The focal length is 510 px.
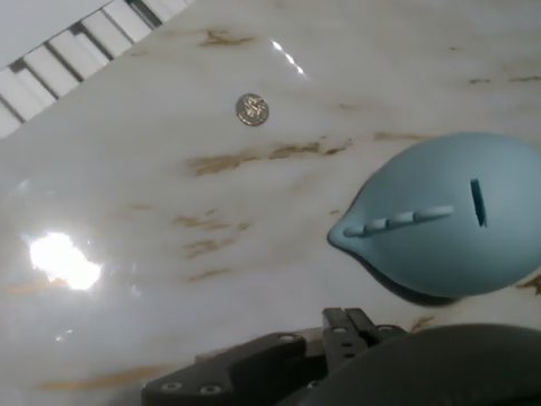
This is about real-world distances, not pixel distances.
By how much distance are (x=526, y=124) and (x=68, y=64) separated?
38.1 cm

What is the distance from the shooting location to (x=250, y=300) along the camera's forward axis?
1.116ft

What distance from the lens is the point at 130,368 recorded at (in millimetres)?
306

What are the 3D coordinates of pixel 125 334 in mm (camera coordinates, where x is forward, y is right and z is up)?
(309, -89, -80)

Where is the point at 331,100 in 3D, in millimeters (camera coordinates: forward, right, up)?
(397, 48, 79)

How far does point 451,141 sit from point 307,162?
0.102 m

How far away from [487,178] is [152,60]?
9.12 inches

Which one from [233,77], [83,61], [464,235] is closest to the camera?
[464,235]

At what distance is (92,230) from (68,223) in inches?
0.60

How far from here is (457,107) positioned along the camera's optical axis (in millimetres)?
436

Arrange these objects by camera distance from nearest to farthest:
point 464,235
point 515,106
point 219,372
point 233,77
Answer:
point 219,372 → point 464,235 → point 233,77 → point 515,106

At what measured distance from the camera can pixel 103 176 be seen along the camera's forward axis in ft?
1.072

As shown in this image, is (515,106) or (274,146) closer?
(274,146)

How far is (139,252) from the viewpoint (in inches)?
12.73

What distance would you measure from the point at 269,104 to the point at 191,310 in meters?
0.160

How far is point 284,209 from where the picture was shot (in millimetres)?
363

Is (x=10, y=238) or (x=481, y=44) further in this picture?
(x=481, y=44)

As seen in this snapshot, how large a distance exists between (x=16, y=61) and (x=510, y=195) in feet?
1.026

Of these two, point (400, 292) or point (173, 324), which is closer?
point (173, 324)

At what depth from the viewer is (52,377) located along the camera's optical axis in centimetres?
29.1

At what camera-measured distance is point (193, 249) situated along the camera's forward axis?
335 millimetres

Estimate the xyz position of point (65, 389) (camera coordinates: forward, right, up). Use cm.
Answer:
(29.2, -11.8, -10.8)

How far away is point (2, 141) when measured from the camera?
1.022 feet
